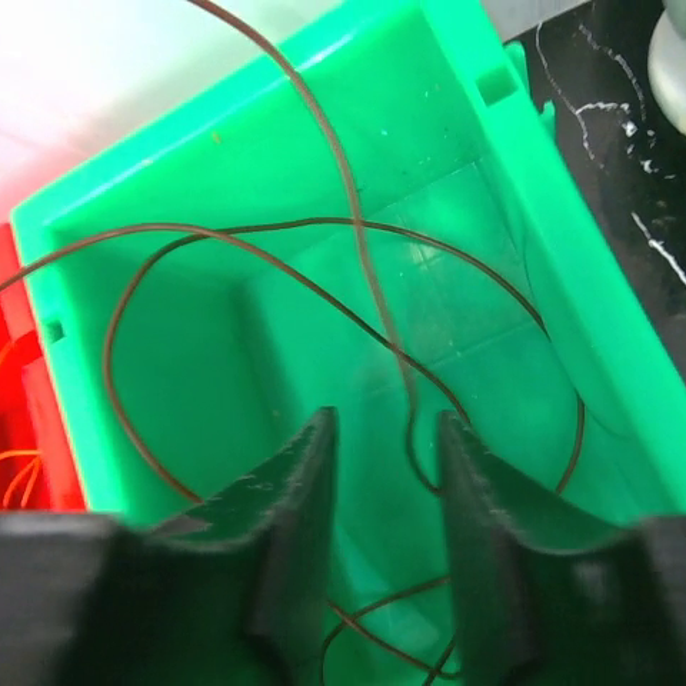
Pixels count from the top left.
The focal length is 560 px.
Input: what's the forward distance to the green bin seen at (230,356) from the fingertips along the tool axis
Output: 3.6 cm.
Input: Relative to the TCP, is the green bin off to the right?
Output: No.
